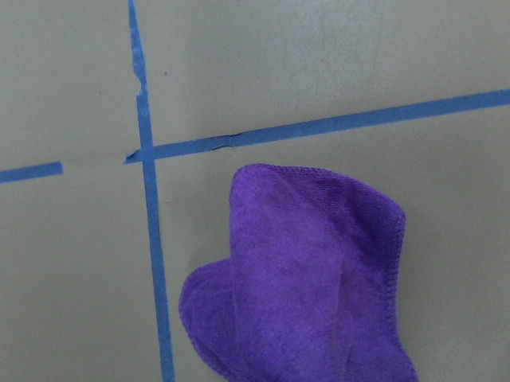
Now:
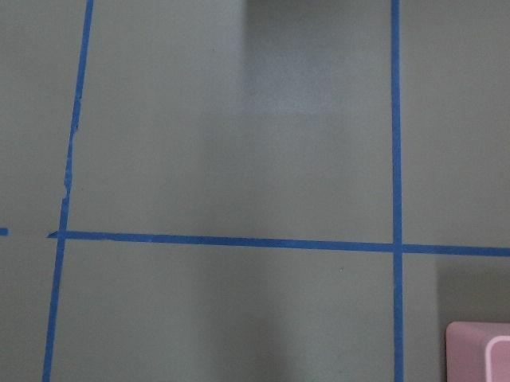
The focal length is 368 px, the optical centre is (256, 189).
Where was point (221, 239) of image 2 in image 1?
[432, 107]
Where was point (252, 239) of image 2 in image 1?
[492, 95]
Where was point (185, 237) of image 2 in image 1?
[362, 116]
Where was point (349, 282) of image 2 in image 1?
out of view
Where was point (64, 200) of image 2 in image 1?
[139, 97]
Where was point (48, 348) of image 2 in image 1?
[162, 338]
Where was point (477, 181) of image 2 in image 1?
out of view
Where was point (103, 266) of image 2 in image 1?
[226, 191]
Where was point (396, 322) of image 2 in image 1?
out of view
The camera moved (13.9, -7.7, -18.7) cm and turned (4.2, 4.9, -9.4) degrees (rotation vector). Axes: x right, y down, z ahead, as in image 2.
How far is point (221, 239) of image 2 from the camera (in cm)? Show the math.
Same point in image 1: (432, 107)
Lens distortion: small
With the camera's turn undone = (432, 107) rotated by (-4.2, -4.9, 9.4) degrees = (401, 163)
Shift in x = 401 - 221 = 180 px
Pixels from centre = 401 - 256 = 145 px
Depth = (focal length * move right - pixels from centre * move ahead) / shift = (368 * 13.9 - 145 * (-18.7)) / 180 = (5115.2 - (-2711.5)) / 180 = 7826.7 / 180 = 43.5 cm
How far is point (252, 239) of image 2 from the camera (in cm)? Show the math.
Same point in image 1: (492, 95)
Lens distortion: small
With the camera's turn undone = (492, 95) rotated by (-4.2, -4.9, 9.4) degrees = (457, 162)
Shift in x = 457 - 252 = 205 px
Pixels from centre = 457 - 256 = 201 px
Depth = (focal length * move right - pixels from centre * move ahead) / shift = (368 * 13.9 - 201 * (-18.7)) / 205 = (5115.2 - (-3758.7)) / 205 = 8873.9 / 205 = 43.3 cm
